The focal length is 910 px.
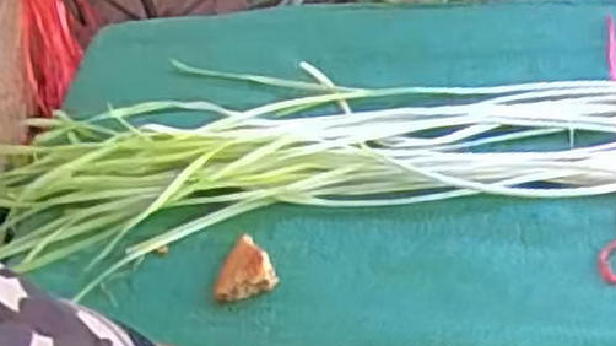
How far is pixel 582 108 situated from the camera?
2.245 feet

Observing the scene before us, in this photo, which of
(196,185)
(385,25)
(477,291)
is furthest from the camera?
(385,25)

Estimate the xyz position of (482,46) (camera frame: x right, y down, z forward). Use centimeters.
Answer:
(14.3, -10.4, 73.7)

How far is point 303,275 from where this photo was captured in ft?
2.10

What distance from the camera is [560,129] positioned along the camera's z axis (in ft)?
2.23

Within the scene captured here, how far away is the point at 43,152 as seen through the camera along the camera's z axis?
0.75m

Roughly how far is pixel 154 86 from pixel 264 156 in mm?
152

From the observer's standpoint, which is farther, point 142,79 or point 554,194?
point 142,79

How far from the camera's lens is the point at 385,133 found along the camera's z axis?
2.281 feet

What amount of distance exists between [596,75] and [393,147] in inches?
7.37

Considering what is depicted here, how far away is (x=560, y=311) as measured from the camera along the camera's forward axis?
1.952 feet

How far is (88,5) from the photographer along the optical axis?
1247 mm

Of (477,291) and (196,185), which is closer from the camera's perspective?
(477,291)

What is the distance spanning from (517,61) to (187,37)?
28.9cm

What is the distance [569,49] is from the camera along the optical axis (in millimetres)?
730

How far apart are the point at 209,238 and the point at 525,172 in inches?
9.30

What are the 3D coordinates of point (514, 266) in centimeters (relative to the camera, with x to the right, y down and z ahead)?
(14.4, 6.5, 62.1)

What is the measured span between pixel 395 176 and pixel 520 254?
0.356 ft

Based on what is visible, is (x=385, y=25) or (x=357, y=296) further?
(x=385, y=25)

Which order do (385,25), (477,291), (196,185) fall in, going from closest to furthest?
(477,291) → (196,185) → (385,25)

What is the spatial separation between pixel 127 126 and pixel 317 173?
0.17 meters

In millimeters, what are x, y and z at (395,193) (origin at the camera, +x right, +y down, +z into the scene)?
(65, 15, 665)

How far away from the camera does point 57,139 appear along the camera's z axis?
0.76m
